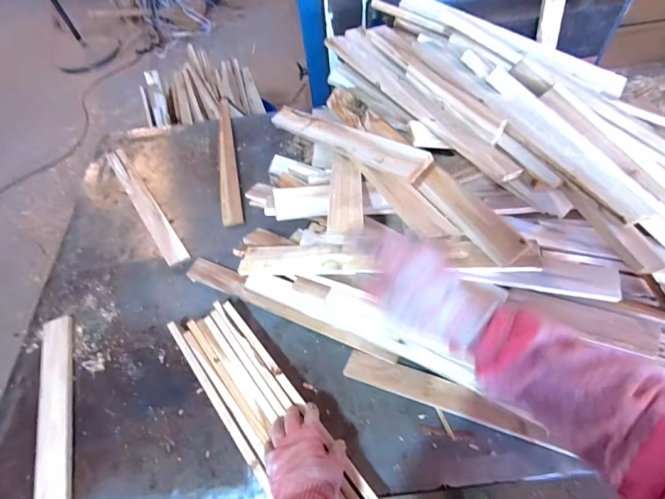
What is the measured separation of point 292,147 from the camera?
1.012 meters

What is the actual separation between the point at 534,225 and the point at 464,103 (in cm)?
23.9

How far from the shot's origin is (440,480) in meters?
0.567

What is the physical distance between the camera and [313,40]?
954 mm

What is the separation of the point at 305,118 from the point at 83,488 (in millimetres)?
784

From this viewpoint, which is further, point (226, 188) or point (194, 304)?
point (226, 188)

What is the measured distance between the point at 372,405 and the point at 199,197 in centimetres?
66.1

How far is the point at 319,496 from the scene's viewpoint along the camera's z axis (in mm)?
449

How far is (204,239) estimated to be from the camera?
862mm

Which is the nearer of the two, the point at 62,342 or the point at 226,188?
the point at 62,342

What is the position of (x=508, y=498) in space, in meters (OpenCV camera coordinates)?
(0.513, 0.726, 1.049)

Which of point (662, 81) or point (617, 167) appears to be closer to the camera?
point (617, 167)

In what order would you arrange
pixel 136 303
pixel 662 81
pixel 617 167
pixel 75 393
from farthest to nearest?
pixel 662 81, pixel 136 303, pixel 75 393, pixel 617 167

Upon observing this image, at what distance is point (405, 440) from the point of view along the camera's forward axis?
59.6 cm

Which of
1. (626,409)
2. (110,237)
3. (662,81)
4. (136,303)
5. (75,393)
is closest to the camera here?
(626,409)

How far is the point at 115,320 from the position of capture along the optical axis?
0.768 meters

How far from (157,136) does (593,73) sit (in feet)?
3.843

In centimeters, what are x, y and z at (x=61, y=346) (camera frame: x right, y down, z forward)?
(-54.9, 19.8, 72.9)

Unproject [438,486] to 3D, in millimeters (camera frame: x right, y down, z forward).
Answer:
(166, 371, 562)

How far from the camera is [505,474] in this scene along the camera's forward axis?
1.819ft

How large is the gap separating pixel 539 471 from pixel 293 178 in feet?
2.129

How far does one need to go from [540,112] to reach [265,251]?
1.690ft

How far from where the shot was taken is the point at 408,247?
35.9 centimetres
